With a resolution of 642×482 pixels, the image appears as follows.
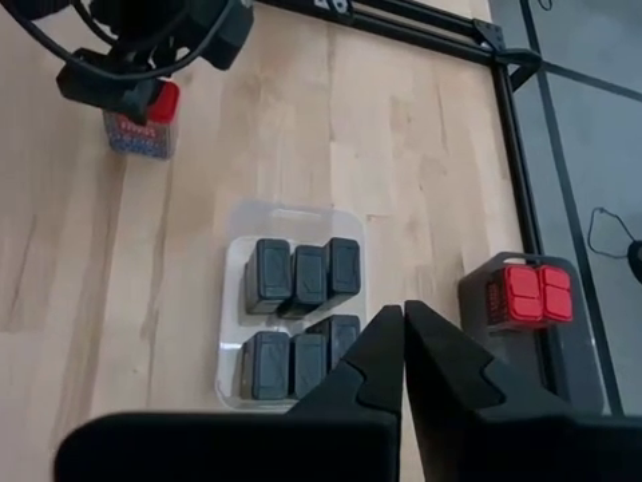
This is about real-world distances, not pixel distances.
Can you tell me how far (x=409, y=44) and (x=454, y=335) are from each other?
701 mm

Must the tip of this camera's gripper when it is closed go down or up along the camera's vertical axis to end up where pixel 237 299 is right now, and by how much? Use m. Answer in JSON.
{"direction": "down", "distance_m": 0.044}

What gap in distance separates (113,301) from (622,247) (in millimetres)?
2189

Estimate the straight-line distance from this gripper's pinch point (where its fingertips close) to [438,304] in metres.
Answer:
0.462

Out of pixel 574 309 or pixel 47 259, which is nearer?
pixel 47 259

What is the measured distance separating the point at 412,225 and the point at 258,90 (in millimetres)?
267

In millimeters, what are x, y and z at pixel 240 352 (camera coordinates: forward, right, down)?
(457, -82, 116)

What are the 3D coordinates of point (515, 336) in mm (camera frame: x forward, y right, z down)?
(565, 265, 131)

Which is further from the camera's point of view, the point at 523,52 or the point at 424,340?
the point at 523,52

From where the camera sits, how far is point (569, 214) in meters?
1.864

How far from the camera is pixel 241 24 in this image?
35.1cm

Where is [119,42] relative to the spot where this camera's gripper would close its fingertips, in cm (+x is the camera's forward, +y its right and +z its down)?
(22.7, -17.0, -16.6)

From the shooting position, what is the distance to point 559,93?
2146 millimetres

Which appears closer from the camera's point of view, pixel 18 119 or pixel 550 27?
pixel 18 119

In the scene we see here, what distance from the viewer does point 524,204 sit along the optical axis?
0.630 metres

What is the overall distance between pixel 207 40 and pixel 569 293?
47.8 centimetres

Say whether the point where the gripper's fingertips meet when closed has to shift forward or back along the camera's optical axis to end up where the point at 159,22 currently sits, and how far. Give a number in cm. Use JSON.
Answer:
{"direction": "forward", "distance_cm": 22.7}

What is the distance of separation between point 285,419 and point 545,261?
566 millimetres

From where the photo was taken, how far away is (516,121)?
27.10 inches

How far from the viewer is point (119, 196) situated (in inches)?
18.68

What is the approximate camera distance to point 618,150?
2.145m

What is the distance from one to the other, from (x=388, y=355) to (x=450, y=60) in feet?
2.417

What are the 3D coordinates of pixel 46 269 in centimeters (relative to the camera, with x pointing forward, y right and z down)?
(43.2, -25.8, 2.7)

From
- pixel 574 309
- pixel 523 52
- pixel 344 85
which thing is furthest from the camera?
pixel 523 52

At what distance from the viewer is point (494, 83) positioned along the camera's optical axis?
721 mm

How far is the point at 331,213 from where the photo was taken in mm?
543

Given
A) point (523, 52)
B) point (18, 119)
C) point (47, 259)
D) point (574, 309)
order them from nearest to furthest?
point (47, 259)
point (18, 119)
point (574, 309)
point (523, 52)
